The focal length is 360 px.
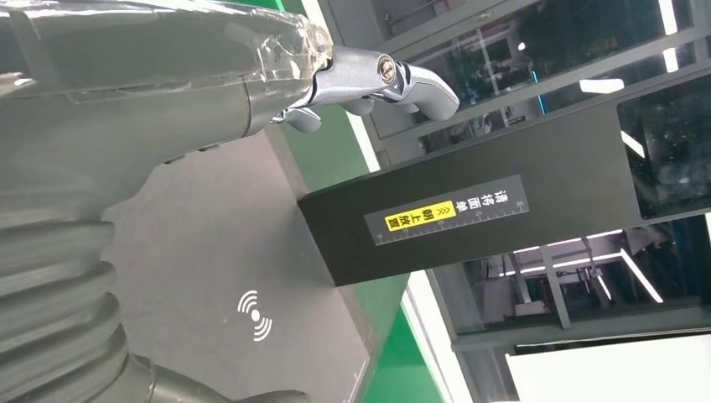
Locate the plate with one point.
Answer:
(218, 253)

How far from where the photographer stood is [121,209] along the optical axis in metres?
0.301
